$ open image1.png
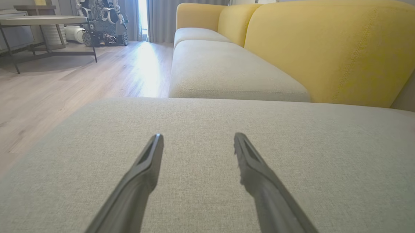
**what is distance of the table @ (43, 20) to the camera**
146.9 cm

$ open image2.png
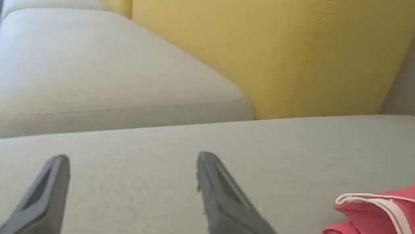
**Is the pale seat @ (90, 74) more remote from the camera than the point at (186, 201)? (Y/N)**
Y

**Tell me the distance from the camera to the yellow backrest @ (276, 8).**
75.4 cm

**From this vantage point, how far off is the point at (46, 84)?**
58.7 cm

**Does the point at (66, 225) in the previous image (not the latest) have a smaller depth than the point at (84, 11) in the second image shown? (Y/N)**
Y

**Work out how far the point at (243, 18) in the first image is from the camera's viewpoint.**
167.6 cm

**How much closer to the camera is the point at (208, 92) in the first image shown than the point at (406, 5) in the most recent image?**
10.2 cm

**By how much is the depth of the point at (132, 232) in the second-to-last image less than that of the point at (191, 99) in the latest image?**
62.3 cm

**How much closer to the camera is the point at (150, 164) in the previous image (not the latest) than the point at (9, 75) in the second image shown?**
54.7 cm

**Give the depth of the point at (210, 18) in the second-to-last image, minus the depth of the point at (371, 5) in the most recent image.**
195.9 cm

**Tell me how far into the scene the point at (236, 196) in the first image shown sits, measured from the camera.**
22.6 cm

